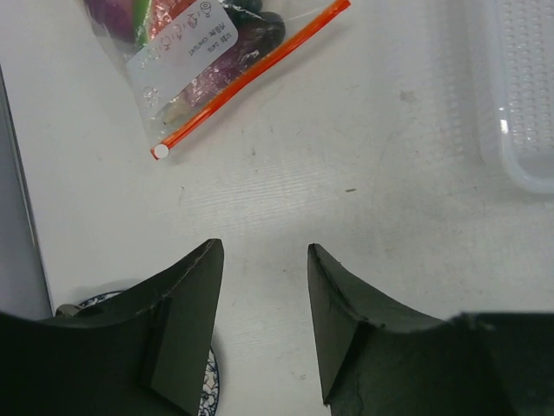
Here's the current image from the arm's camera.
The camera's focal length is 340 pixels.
Q1. Checking: how far is pixel x=188, y=267 from my camera right now in inches?
A1. 4.3 inches

Q2. Checking: how far is pixel x=82, y=284 from my camera right now in inches?
A2. 16.4 inches

Q3. Checking: how far is pixel x=195, y=29 from my camera right now in inches?
A3. 13.2 inches

Q4. Checking: how far is pixel x=438, y=134 from my camera right now in inches?
A4. 15.8 inches

Q5. Checking: how far is pixel x=429, y=14 from my camera right now in inches?
A5. 15.9 inches

Q6. Checking: how far is pixel x=69, y=62 from my camera right now in inches?
A6. 16.7 inches

Q7. From the camera's point of view, is pixel x=473, y=231 more than 30 inches away?
A7. Nope

Q8. Determine the distance from pixel x=438, y=134 to pixel x=473, y=231. Measure in inches.
A8. 4.8 inches

